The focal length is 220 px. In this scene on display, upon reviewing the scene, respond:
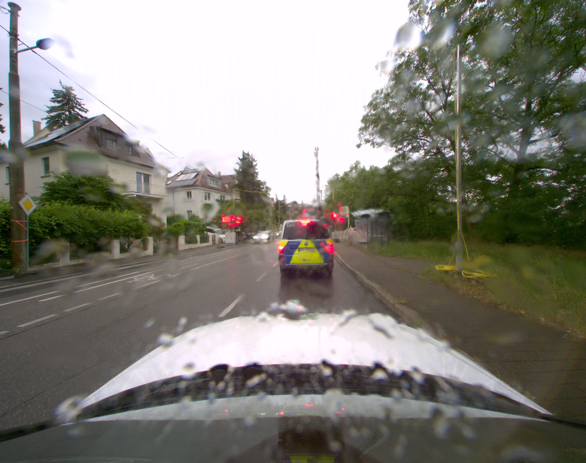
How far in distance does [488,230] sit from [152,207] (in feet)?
90.8

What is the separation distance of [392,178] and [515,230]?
23.7 feet

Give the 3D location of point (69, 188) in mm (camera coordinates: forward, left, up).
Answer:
(13164, 13656, 2475)

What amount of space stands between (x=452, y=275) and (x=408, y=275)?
4.97 ft

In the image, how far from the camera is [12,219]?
7794 mm

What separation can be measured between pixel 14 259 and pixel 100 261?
3175 millimetres

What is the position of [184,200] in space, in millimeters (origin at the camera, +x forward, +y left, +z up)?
(35140, 18014, 4643)

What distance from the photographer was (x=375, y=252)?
12.5 meters

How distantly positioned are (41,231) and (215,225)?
67.4 ft

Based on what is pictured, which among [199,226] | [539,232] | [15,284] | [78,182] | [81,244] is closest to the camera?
[15,284]

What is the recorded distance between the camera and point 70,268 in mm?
9038

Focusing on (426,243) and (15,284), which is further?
(426,243)

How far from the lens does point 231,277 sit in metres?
7.32

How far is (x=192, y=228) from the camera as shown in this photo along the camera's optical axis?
19.9 metres

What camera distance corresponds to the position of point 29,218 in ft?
26.3

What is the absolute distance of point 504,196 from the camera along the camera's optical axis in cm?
1073

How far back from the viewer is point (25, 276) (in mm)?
7399

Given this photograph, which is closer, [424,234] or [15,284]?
[15,284]

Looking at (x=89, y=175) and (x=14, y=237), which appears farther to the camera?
(x=89, y=175)

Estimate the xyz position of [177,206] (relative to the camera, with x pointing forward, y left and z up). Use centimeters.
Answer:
(3567, 1939, 377)

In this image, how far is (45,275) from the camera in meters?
7.59

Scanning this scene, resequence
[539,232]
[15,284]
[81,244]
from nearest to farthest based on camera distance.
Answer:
[15,284]
[81,244]
[539,232]

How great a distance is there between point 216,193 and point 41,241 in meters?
30.6
